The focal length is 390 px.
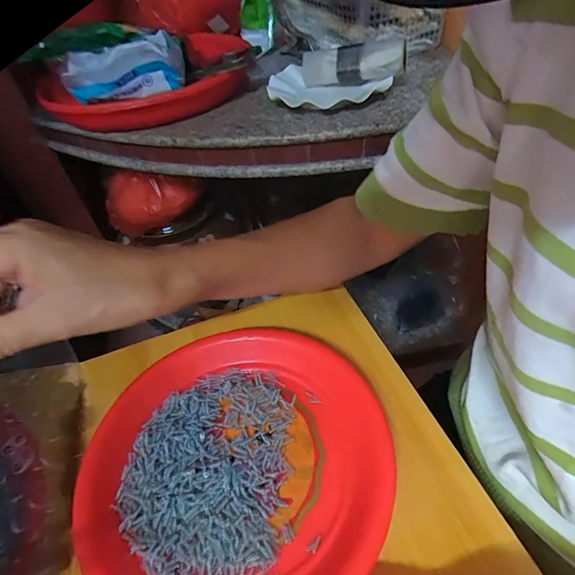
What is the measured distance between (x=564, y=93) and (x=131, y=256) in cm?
24.5

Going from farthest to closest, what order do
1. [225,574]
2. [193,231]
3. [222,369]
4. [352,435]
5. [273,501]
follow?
[193,231]
[222,369]
[352,435]
[273,501]
[225,574]

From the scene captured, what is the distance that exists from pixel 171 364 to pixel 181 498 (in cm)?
11.8

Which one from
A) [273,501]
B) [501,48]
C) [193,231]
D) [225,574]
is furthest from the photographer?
[193,231]

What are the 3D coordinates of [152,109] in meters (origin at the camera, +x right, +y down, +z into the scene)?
(-0.192, -0.254, 0.562)

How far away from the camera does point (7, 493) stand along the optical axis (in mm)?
289

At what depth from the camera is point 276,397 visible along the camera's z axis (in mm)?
348

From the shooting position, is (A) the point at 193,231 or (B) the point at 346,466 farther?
(A) the point at 193,231

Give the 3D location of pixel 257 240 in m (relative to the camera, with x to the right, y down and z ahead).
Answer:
(-0.022, -0.035, 0.289)

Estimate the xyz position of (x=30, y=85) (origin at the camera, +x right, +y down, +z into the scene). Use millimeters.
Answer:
(-352, -277, 541)

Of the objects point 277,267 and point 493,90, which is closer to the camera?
point 493,90

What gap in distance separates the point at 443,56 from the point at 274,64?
0.32m

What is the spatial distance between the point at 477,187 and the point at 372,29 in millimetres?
462

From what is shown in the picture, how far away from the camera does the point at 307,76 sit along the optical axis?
24.17 inches

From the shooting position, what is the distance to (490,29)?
0.22 metres

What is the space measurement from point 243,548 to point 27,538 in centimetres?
15.4

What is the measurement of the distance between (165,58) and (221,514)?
0.55 m

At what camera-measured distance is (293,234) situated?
31.2cm

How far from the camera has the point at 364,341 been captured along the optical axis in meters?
0.41

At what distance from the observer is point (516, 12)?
20.8 centimetres

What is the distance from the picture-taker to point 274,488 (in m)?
0.29

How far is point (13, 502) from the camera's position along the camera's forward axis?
0.936 feet
